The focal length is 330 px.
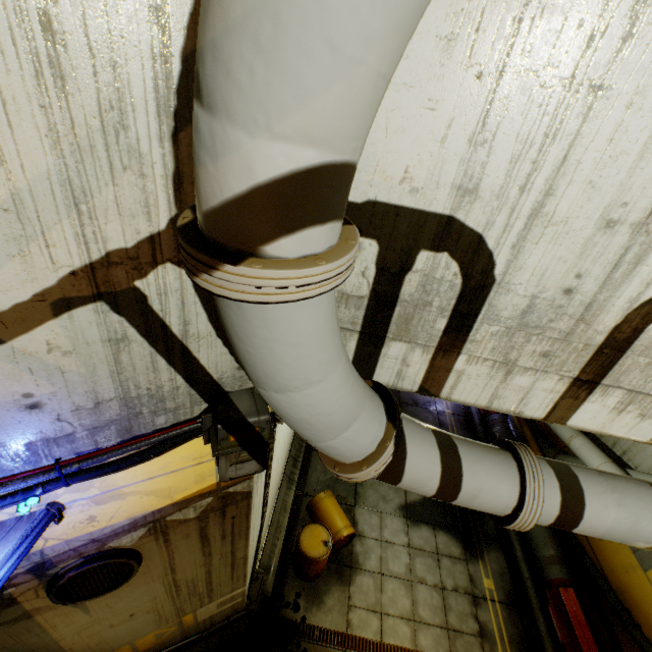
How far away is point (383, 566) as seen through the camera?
8.05 meters

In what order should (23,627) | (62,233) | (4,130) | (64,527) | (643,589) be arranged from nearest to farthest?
1. (4,130)
2. (62,233)
3. (64,527)
4. (23,627)
5. (643,589)

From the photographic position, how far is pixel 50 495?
2676 mm

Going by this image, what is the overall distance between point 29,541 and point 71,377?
58.0 inches

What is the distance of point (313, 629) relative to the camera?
6.87 metres

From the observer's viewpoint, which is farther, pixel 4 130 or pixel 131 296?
pixel 131 296

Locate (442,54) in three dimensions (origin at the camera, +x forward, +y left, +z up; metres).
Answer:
(1.57, -0.56, 1.30)

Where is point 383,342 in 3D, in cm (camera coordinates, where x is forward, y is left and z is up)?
(248, -44, -13)

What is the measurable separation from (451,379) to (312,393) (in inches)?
59.8

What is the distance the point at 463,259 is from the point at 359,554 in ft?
28.5

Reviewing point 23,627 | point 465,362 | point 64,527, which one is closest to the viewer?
point 465,362

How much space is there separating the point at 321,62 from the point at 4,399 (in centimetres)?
268

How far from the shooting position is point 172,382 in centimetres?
260

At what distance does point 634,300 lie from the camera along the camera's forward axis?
205cm

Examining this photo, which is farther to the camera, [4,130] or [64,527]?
[64,527]

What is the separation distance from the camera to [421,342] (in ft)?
7.99

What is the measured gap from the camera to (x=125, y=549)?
11.5 feet

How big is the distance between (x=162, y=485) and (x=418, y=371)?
2724 mm

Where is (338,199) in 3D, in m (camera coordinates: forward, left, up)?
(1.00, -0.04, 0.39)

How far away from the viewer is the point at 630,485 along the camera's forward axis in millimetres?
2473

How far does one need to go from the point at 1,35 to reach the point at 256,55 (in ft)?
4.65

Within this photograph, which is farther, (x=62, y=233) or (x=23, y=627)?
(x=23, y=627)

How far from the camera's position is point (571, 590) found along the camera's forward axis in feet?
24.7
